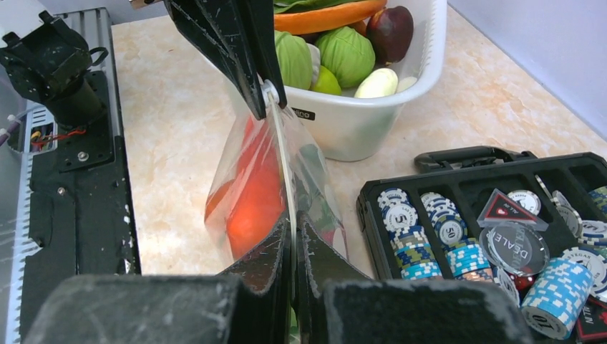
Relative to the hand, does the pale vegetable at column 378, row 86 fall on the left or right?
Right

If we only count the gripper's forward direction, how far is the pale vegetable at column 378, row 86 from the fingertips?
0.314 metres

